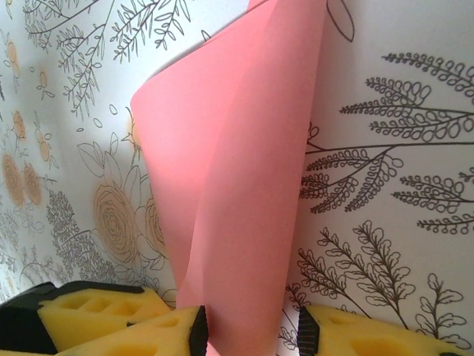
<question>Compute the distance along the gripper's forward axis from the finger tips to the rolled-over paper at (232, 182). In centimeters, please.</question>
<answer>1.7 centimeters in the pointing direction.</answer>
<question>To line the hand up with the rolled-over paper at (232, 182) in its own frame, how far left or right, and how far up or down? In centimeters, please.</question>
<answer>Go 0.6 centimeters to the left and 3.6 centimeters up.</answer>
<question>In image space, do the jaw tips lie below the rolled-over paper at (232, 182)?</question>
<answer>Yes.</answer>
